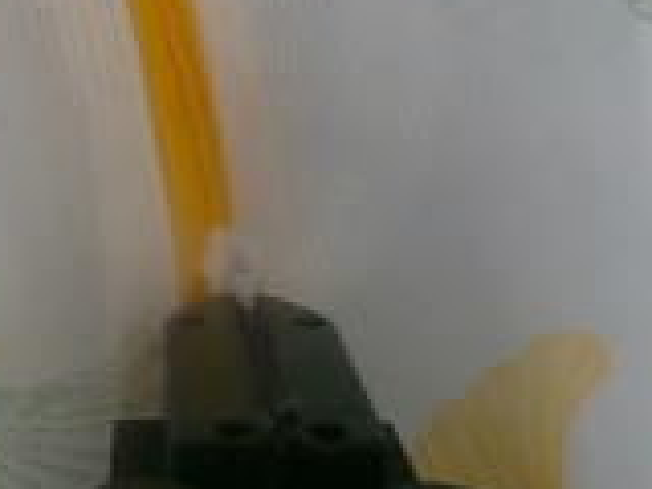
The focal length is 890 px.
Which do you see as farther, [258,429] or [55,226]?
[55,226]

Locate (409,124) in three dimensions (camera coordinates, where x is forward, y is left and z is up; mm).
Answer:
(128, -11, 16)

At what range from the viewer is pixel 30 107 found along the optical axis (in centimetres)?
11.2

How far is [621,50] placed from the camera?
0.140 meters

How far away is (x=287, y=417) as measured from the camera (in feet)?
0.263

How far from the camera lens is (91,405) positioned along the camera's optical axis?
0.099 meters

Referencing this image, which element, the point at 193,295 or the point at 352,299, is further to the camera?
the point at 352,299

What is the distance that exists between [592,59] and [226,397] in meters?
0.084

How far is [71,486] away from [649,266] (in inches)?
3.46

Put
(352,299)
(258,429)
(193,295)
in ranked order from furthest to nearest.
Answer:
(352,299)
(193,295)
(258,429)

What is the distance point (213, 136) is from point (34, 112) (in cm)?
2.4

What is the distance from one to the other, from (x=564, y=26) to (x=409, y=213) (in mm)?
36

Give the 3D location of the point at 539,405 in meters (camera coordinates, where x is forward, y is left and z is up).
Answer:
(0.130, -0.029, -0.023)

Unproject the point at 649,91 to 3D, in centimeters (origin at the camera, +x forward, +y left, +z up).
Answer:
(14.1, -4.5, 2.1)

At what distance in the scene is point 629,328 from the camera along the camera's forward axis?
0.136 meters

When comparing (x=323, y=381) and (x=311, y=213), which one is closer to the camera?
(x=323, y=381)

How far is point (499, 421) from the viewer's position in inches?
5.02

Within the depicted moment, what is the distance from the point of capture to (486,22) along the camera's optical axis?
13.3cm

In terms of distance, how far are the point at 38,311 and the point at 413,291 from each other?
0.051 m

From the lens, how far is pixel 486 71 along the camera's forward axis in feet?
0.435

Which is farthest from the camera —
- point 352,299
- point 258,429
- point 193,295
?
point 352,299

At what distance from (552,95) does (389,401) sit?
0.161 ft

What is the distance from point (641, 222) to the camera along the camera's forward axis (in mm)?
139
